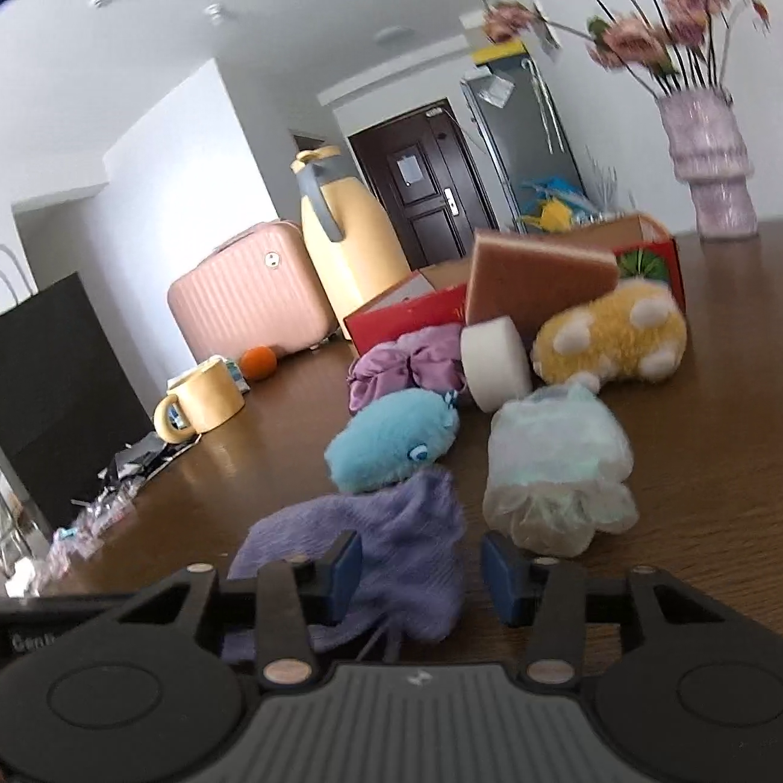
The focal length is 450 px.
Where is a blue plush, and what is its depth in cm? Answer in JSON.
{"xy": [408, 427], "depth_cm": 26.2}
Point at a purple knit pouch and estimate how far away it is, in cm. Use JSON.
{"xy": [412, 526], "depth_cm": 16.1}
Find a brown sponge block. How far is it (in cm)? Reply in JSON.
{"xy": [529, 278], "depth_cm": 27.3}
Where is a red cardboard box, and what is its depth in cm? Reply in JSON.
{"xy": [432, 297], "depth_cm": 40.8}
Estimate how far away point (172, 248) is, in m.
2.851
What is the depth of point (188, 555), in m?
0.293
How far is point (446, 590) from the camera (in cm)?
14.9
